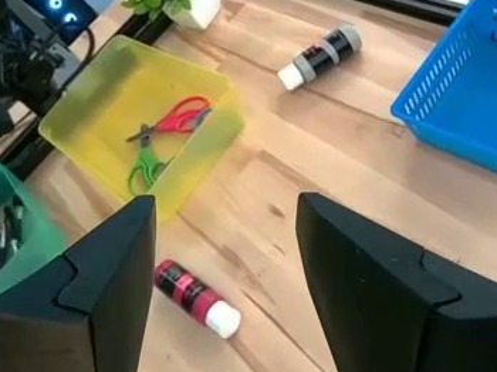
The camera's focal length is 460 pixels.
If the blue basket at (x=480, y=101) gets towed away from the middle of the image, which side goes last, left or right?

left

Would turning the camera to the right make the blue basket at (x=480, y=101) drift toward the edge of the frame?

no

